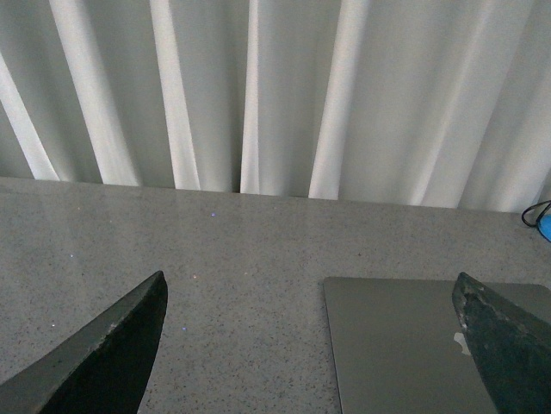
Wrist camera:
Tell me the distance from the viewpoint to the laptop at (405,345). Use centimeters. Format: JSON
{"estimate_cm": 37.8}

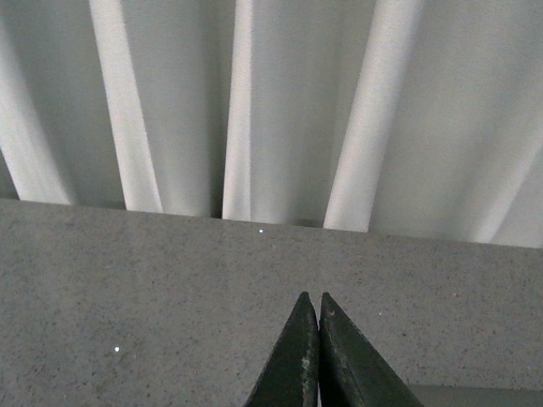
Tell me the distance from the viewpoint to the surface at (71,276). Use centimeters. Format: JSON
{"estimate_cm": 44.8}

